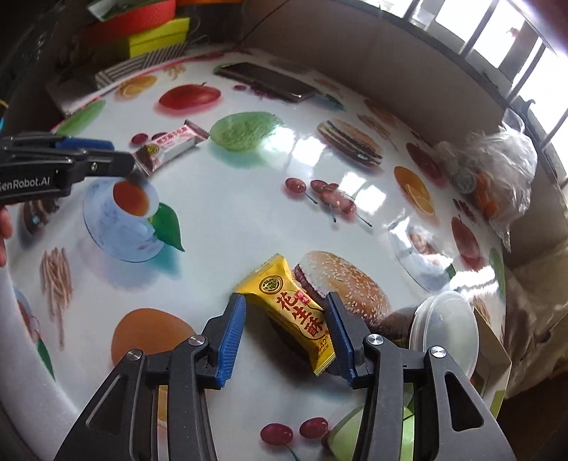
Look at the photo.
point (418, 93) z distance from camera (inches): 12.4
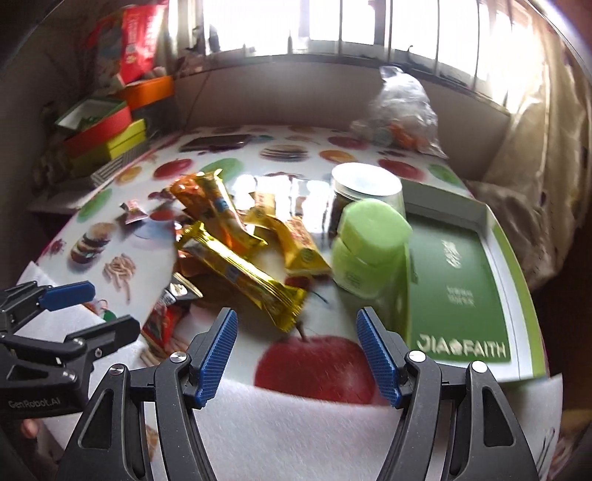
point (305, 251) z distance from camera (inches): 7.7
